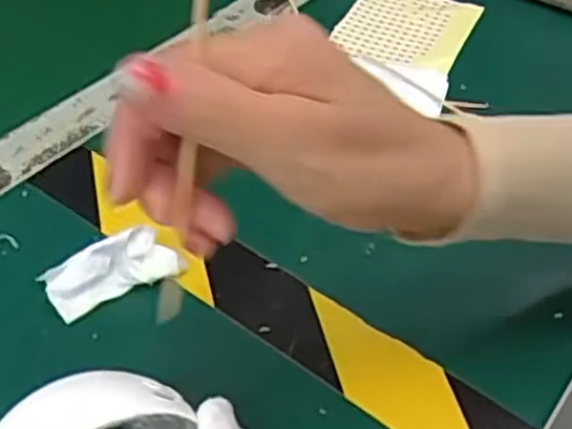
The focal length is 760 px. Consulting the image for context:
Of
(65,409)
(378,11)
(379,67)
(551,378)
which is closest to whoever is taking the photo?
(65,409)

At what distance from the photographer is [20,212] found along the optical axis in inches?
16.51

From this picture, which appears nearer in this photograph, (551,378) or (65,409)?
(65,409)

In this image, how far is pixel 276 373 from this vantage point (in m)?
0.35

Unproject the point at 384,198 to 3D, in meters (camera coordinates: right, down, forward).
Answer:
(0.030, -0.005, 0.229)

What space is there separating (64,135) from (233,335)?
18.3cm

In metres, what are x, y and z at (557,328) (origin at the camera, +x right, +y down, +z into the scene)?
(0.130, 0.055, 0.355)

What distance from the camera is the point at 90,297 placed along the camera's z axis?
0.37 m

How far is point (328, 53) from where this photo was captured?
0.730 feet

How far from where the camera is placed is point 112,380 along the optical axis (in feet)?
0.88

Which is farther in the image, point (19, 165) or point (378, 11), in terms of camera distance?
point (378, 11)

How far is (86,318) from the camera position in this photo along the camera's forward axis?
0.37 meters

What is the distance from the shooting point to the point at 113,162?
0.719 feet

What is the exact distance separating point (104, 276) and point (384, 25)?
287 millimetres

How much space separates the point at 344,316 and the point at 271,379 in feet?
0.16

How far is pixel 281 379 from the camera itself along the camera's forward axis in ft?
1.13

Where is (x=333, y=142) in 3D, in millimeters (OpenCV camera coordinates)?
(14, -21, 217)

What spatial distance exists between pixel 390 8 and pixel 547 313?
29.3 centimetres

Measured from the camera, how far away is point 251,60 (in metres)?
0.21

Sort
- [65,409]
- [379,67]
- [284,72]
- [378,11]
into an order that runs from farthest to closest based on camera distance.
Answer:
1. [378,11]
2. [379,67]
3. [65,409]
4. [284,72]

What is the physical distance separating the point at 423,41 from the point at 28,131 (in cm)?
27.0

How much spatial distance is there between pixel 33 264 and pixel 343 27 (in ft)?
0.92

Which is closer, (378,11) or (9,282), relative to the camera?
(9,282)
